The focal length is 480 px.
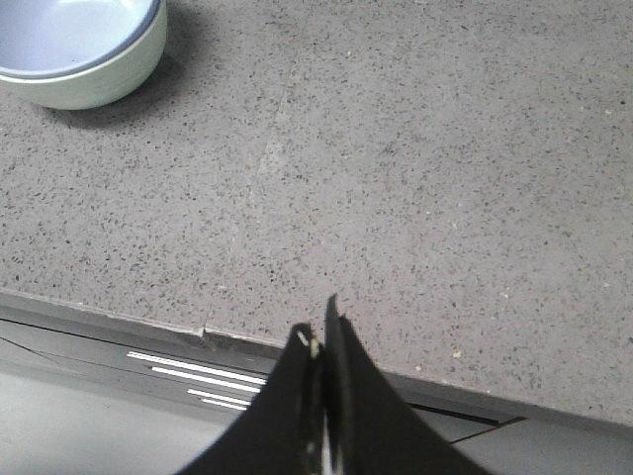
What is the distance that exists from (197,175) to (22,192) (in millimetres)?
114

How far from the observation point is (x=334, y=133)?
1.076 feet

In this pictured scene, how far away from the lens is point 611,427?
0.244 metres

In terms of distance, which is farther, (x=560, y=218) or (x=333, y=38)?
(x=333, y=38)

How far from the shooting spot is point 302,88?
34.8 cm

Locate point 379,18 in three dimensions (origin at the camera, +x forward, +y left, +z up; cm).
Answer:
(37.8, -4.6, 16.2)

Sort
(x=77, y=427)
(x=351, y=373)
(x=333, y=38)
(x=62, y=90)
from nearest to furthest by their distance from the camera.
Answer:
(x=351, y=373) → (x=62, y=90) → (x=333, y=38) → (x=77, y=427)

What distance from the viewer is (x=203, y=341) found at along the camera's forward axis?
0.277 metres

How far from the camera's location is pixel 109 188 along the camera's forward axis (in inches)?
12.42

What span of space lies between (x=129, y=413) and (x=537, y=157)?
1082 millimetres

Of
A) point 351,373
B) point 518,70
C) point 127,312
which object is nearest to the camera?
point 351,373

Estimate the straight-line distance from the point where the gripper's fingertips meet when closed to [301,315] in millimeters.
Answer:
154

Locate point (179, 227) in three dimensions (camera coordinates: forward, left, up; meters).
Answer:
(0.300, 0.087, 0.000)

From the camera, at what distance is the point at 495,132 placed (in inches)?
12.69

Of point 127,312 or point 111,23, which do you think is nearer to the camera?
point 127,312

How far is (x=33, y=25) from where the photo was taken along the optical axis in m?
0.360

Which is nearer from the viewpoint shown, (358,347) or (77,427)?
(358,347)

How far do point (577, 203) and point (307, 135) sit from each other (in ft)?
0.571

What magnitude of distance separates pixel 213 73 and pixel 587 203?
0.268 meters

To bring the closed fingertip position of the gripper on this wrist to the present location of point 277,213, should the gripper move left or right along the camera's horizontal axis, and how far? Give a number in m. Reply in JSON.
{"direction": "left", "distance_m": 0.027}

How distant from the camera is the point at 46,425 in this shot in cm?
110.6

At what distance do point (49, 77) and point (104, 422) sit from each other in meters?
1.019

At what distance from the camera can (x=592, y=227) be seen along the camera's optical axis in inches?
11.26

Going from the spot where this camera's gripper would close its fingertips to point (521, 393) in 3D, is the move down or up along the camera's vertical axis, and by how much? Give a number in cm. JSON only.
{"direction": "down", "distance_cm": 5.2}

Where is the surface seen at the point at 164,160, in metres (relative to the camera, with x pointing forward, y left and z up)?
(0.324, 0.104, 0.044)

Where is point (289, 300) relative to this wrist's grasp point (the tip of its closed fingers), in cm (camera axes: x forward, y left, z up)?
(15.7, 1.8, -1.0)

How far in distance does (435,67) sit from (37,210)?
11.26 inches
